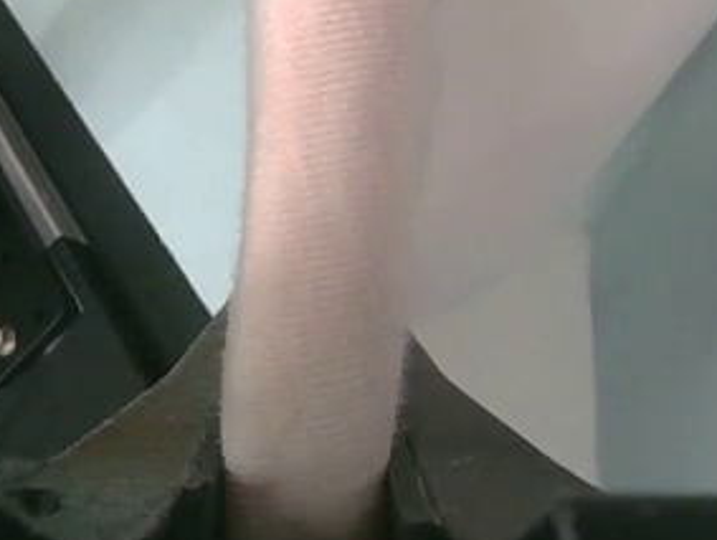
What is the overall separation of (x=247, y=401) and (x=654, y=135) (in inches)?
11.57

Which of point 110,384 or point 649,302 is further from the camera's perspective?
point 110,384

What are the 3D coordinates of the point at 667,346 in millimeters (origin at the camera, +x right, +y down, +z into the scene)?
(101, 25, 331)

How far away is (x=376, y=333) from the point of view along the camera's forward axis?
0.279 ft

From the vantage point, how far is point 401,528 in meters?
0.068

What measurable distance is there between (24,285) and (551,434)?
0.255 m

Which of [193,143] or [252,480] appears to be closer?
[252,480]

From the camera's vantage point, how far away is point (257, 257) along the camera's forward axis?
8.5 cm

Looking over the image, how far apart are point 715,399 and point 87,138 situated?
1.036ft

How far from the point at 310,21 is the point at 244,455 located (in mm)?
37

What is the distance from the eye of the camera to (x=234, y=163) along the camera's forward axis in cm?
43.5

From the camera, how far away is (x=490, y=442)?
0.297 feet

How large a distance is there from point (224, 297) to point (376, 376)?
13.33 inches

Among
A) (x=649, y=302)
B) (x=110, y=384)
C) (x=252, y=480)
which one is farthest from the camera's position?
(x=110, y=384)

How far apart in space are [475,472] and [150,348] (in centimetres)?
36.7

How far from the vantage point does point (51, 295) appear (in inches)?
17.70

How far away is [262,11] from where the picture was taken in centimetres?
8.7

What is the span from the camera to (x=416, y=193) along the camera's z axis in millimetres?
89

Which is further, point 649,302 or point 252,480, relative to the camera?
point 649,302

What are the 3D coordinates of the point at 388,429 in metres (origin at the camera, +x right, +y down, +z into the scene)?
(0.003, 0.014, 0.088)

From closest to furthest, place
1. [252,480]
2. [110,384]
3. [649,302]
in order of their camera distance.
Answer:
[252,480], [649,302], [110,384]

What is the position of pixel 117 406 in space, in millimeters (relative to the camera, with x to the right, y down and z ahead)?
(-103, 58, 425)

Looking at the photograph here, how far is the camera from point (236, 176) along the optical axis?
1.418 feet
